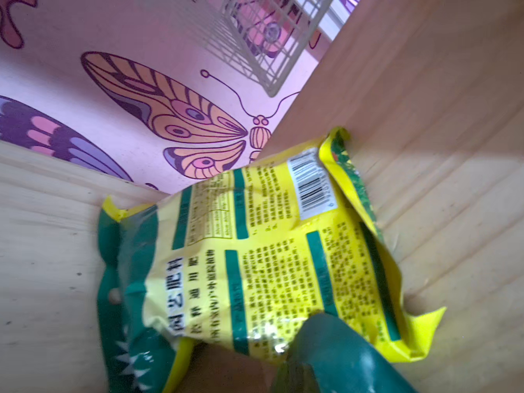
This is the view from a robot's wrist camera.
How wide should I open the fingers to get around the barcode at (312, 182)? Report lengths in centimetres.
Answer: Something like 1.7 cm.
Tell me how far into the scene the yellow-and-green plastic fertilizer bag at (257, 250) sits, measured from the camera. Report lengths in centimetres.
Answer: 11.6 cm from the camera.
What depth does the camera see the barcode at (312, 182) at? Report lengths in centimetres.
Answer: Somewhere near 12.4 cm.
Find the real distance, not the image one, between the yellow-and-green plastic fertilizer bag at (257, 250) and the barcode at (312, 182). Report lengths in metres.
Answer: Around 0.039 m.
